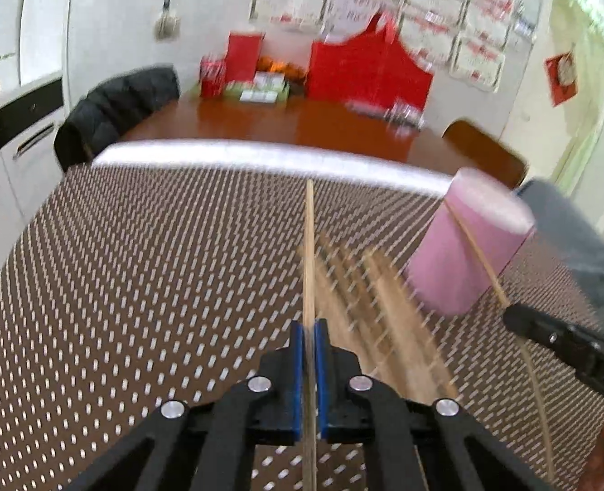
**depth of the brown polka-dot tablecloth at <145, 273>**
21 centimetres.

**Estimate the camera's range to the wooden table at <281, 123>.**
55 centimetres.

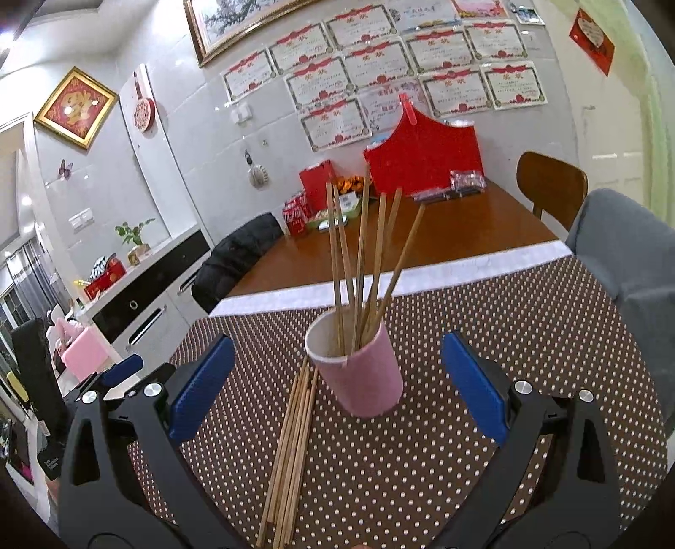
**depth of the dotted mat at <506, 321>**
29 centimetres.

**Estimate the camera's range to the pink cup at <359, 372>.**
22 centimetres.

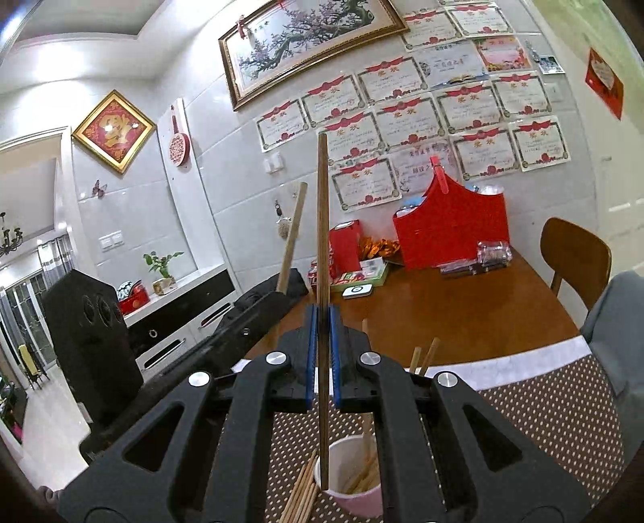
**depth of the spot at <167, 107>**
135 centimetres.

**Estimate the camera's range to the spot at <444, 442>.**
5 centimetres.

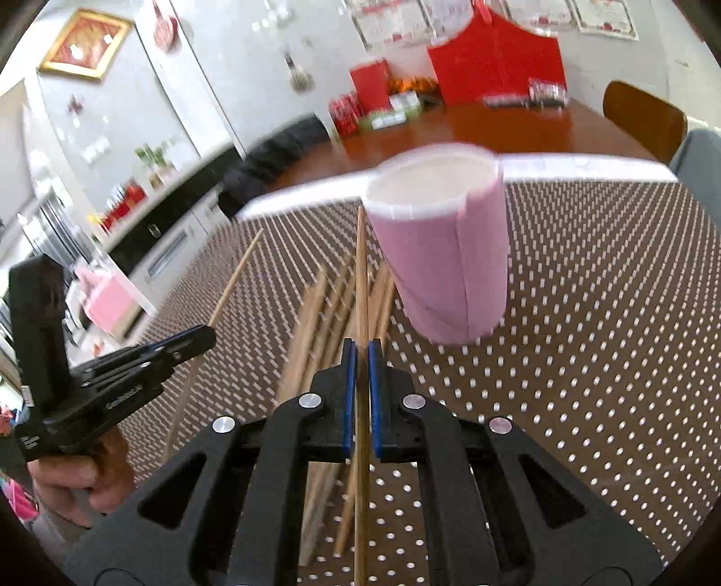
**depth of the spot at <334, 343>**
22 centimetres.

**Estimate the camera's range to the spot at <275, 209>.**
50 centimetres.

